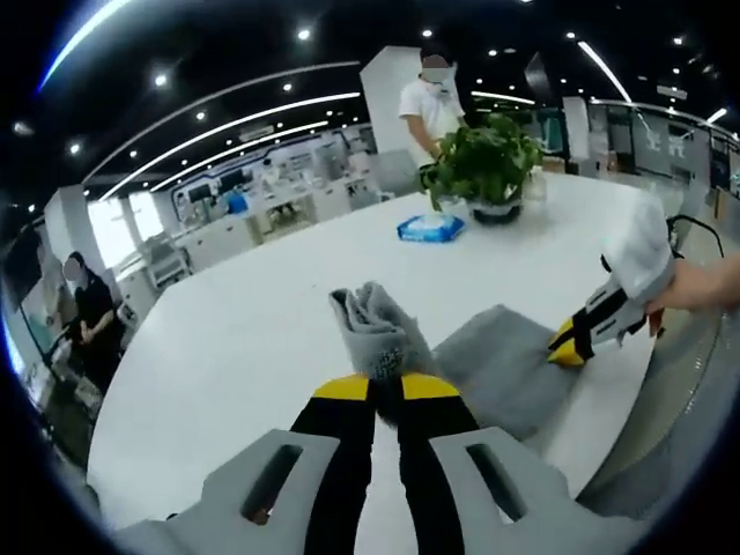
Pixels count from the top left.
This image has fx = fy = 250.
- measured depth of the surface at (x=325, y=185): 106.8 in
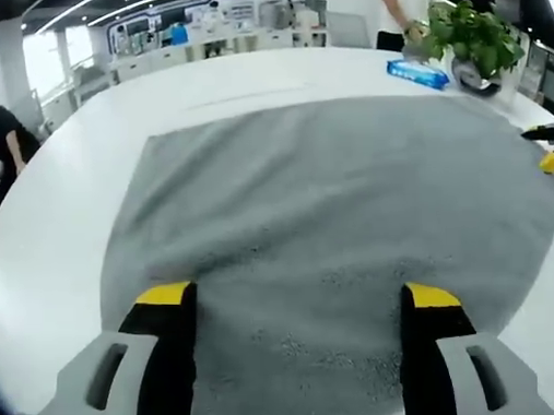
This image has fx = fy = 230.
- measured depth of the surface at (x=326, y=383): 3.5 in
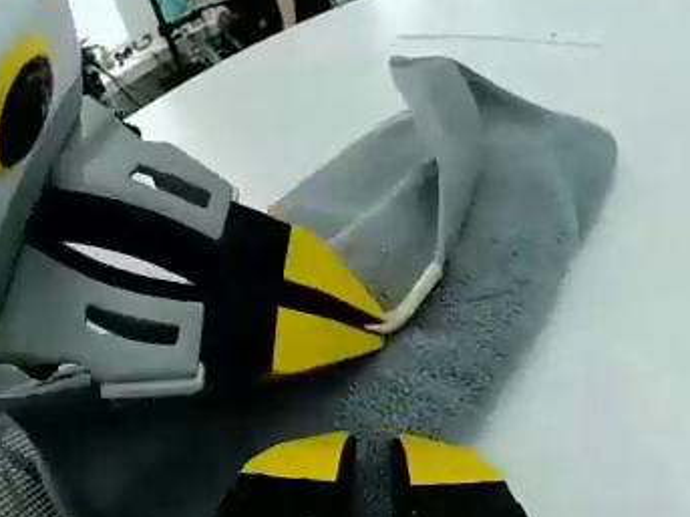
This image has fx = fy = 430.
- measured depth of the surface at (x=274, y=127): 16.4 in
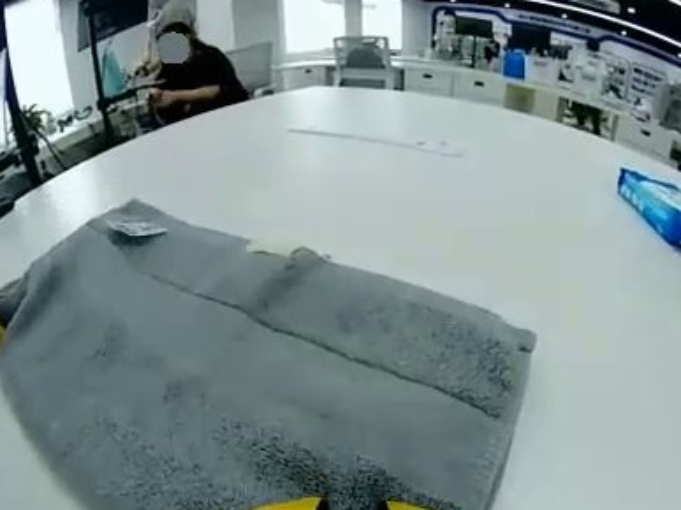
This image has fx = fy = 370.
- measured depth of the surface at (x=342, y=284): 7.8 in
